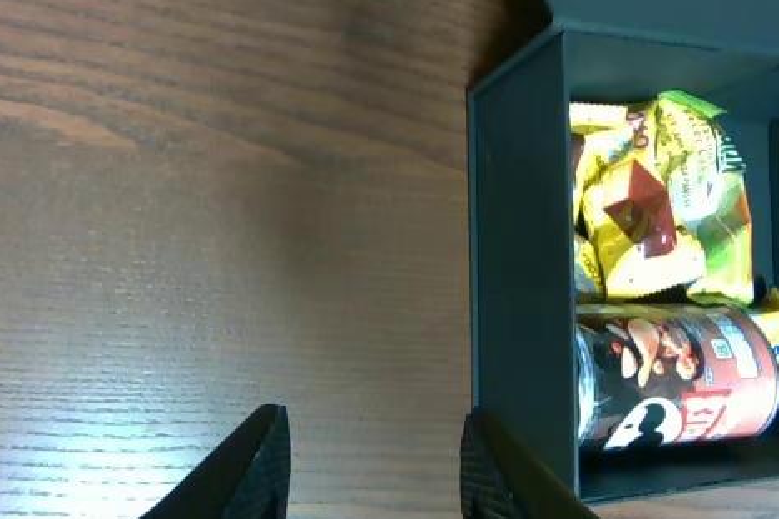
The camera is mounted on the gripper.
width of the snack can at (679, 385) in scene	6cm
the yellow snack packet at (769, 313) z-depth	29cm
